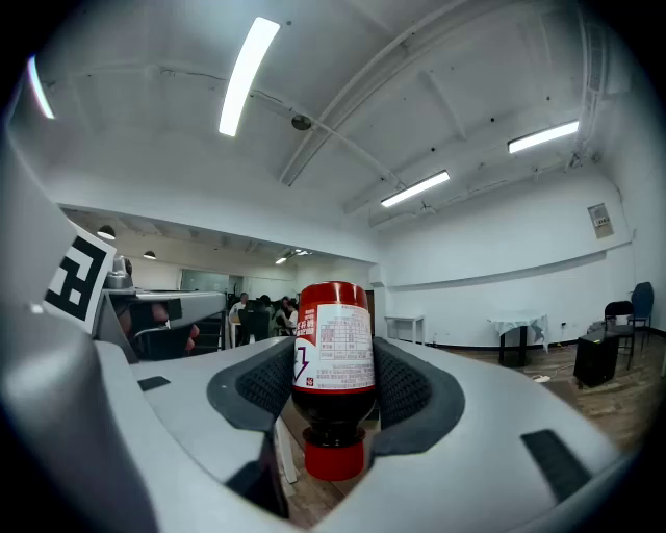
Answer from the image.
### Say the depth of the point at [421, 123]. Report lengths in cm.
about 175.2 centimetres

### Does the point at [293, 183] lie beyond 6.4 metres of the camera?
no

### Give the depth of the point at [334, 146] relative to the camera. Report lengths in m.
about 2.366 metres

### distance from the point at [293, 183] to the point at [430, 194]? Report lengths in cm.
about 309.5 centimetres

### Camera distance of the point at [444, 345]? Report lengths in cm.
about 291.5 centimetres

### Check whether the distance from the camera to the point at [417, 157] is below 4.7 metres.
yes

